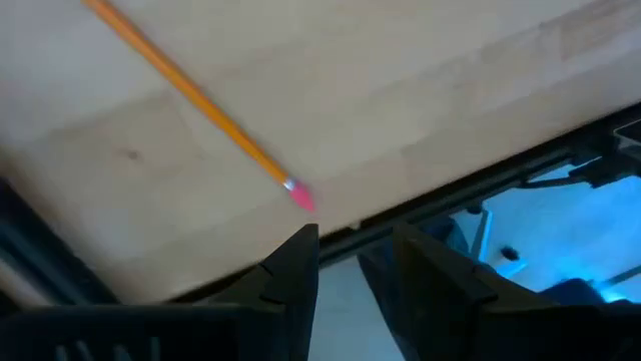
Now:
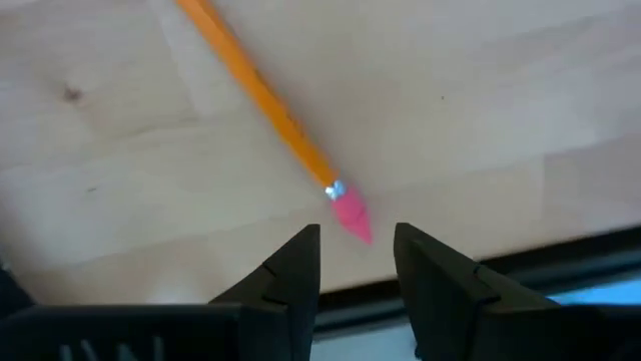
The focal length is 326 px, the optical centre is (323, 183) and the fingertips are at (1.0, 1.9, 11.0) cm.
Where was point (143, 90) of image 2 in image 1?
[173, 146]
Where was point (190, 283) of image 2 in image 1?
[207, 261]
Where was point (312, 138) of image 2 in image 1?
[270, 156]
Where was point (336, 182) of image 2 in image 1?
[287, 179]
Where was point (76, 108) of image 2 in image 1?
[136, 162]
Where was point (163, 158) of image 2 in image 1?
[187, 181]
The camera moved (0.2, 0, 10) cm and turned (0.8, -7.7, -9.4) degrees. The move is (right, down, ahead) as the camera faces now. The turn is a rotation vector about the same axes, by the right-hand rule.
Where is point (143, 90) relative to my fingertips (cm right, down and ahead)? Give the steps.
Same point in image 1: (173, 146)
Lens distortion: small
Without the rotation = (173, 146) rotated by (-0.8, 7.7, 9.4) degrees = (230, 133)
Shift in x = 230 - 143 = 87 px
Pixels from centre = 230 - 323 = -93 px
Depth = (focal length * move right - pixels from centre * move ahead) / shift = (326 * 0.2 - (-93) * 10) / 87 = (65.2 - (-930)) / 87 = 995.2 / 87 = 11.4 cm
Right of the camera = (x - centre x) * depth / focal length = (143 - 323) * 11.4 / 326 = -6.3 cm
Down from the camera = (y - centre y) * depth / focal length = (90 - 183) * 11.4 / 326 = -3.3 cm
Offset = (right, down, depth) - fingertips = (-6.3, -3.3, 11.4) - (1.0, 1.9, 11.0) = (-7.3, -5.2, 0.4) cm
Between the fingers? no
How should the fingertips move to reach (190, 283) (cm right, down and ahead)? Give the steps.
Same point in image 1: (207, 261)
Lens distortion: small
Without the rotation = (207, 261) rotated by (-0.8, 7.7, 9.4) degrees = (243, 247)
Shift in x = 243 - 190 = 53 px
Pixels from centre = 243 - 323 = -80 px
Depth = (focal length * move right - pixels from centre * move ahead) / shift = (326 * 0.2 - (-80) * 10) / 53 = (65.2 - (-800)) / 53 = 865.2 / 53 = 16.3 cm
Right of the camera = (x - centre x) * depth / focal length = (190 - 323) * 16.3 / 326 = -6.7 cm
Down from the camera = (y - centre y) * depth / focal length = (283 - 183) * 16.3 / 326 = 5.0 cm
Offset = (right, down, depth) - fingertips = (-6.7, 5.0, 16.3) - (1.0, 1.9, 11.0) = (-7.7, 3.1, 5.3) cm
Between the fingers? no
